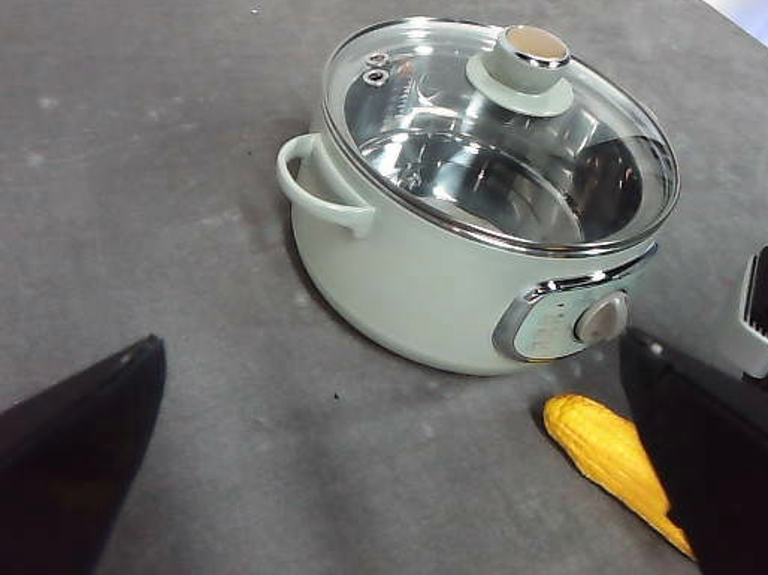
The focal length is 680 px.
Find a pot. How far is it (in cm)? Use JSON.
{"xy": [413, 291], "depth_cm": 39.3}
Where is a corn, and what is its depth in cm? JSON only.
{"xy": [607, 448], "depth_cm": 39.9}
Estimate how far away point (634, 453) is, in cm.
39.3
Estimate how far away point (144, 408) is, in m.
0.120
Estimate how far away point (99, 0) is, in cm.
68.1
